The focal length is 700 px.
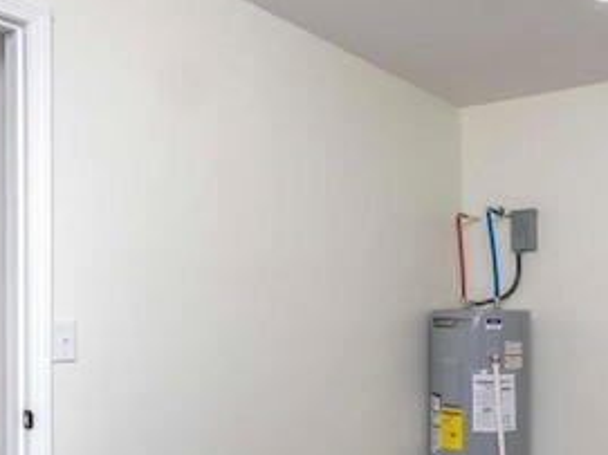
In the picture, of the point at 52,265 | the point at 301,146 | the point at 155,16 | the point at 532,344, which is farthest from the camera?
the point at 532,344

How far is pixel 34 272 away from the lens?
81.2 inches

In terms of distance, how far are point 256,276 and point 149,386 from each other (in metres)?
0.63

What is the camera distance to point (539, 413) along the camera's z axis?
3535mm

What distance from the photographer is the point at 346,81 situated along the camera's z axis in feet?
10.8

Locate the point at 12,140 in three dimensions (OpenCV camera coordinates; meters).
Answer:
(-0.83, -0.24, 2.13)

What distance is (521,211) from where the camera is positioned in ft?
12.0

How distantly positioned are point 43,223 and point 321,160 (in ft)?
4.39

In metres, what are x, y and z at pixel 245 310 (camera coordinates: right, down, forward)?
(-0.22, 0.33, 2.69)

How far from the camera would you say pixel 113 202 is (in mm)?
2290

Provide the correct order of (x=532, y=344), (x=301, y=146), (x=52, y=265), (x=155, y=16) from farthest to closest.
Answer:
(x=532, y=344) → (x=301, y=146) → (x=155, y=16) → (x=52, y=265)

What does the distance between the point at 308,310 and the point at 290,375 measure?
29 centimetres

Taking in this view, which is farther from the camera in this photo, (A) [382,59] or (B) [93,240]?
(A) [382,59]

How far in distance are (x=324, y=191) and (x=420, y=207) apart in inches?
30.5

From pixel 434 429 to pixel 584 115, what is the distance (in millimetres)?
1775

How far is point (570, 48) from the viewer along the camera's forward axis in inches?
122

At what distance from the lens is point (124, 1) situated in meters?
2.40

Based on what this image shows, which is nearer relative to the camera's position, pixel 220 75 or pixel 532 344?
pixel 220 75

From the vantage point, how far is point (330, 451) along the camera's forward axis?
300 centimetres

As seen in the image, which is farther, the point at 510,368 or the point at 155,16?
the point at 510,368

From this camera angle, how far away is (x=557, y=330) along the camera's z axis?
3.52m

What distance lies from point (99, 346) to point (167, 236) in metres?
0.45

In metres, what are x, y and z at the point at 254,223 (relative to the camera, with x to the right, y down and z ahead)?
(-0.18, -0.01, 2.77)
